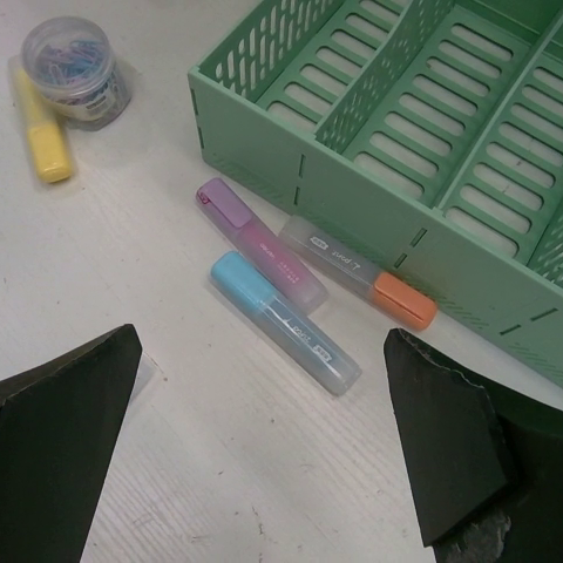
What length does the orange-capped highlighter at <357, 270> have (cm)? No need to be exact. about 12cm
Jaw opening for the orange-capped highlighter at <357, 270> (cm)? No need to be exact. about 2cm
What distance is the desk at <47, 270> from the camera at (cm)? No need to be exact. about 31cm
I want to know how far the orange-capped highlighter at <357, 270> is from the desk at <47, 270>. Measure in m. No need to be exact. about 0.21m
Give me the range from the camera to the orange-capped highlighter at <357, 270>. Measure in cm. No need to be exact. about 31cm
